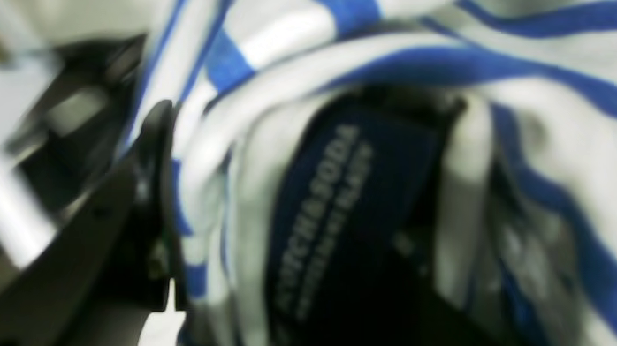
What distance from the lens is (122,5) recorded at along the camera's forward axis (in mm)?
236

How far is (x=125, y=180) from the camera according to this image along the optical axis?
8.7 cm

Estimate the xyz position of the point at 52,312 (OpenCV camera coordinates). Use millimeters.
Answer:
(-33, 18, 58)

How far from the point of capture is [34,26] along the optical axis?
26.0 cm

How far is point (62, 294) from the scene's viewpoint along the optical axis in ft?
0.200

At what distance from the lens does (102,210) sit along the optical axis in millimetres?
80

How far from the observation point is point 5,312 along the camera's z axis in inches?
2.24

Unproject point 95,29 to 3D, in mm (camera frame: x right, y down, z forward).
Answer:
(-114, -77, 245)

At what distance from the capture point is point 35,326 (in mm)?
55

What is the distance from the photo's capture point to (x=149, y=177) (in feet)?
0.288

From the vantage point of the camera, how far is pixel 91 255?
6.9cm
